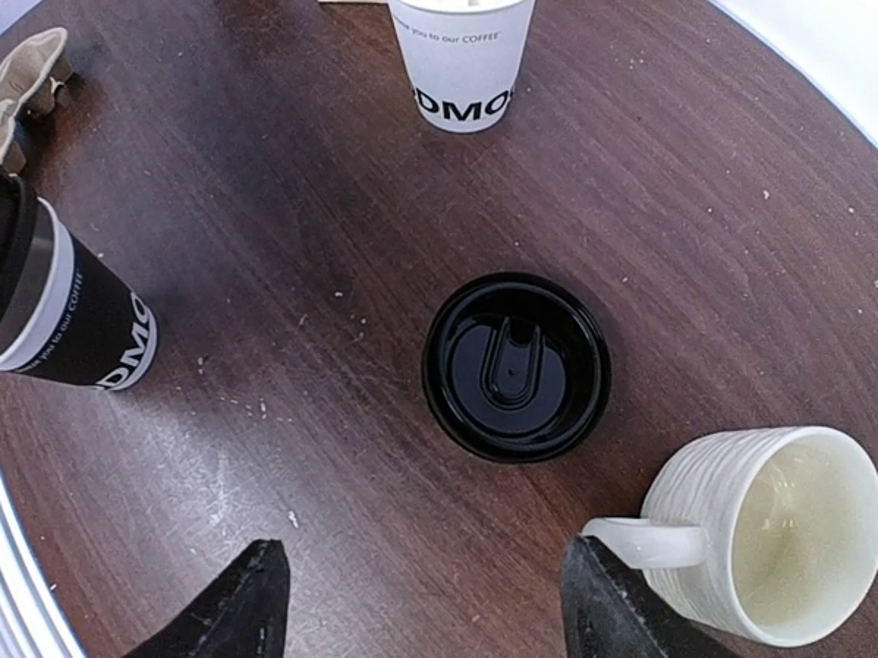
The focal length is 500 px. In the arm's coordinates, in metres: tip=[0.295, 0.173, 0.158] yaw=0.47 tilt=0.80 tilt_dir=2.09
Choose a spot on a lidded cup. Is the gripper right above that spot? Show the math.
Lidded cup: at (79, 336)
Where the gripper would land: (441, 524)
Gap right in the image ≈ -0.164 m
Gap up in the image ≈ 0.078 m
Image right, in the arm's axes = (cos(yaw), sin(yaw)) = (cos(0.47), sin(0.47)) = (0.892, 0.453)
Image up, in the arm's axes = (-sin(yaw), cos(yaw)) = (-0.453, 0.892)
Move = gap right × image right + gap up × image up = -0.164 × (0.892, 0.453) + 0.078 × (-0.453, 0.892) = (-0.182, -0.005) m
Goal = tip + move = (0.295, 0.173) + (-0.182, -0.005) = (0.113, 0.168) m
Length of the move = √((-0.182)² + (-0.005)²) = 0.182 m
Lined up (within 0.02 m)? 0.182 ≥ 0.02, so no
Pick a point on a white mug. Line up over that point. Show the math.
White mug: at (776, 534)
Where the gripper would land: (441, 524)
Gap right in the image ≈ 0.181 m
Gap up in the image ≈ -0.028 m
Image right, in the arm's axes = (cos(yaw), sin(yaw)) = (cos(0.47), sin(0.47)) = (0.892, 0.453)
Image up, in the arm's axes = (-sin(yaw), cos(yaw)) = (-0.453, 0.892)
Move = gap right × image right + gap up × image up = 0.181 × (0.892, 0.453) + (-0.028) × (-0.453, 0.892) = (0.174, 0.057) m
Goal = tip + move = (0.295, 0.173) + (0.174, 0.057) = (0.469, 0.230) m
Length of the move = √(0.174² + 0.057²) = 0.183 m
Already lined up (within 0.02 m)? 0.183 ≥ 0.02, so no
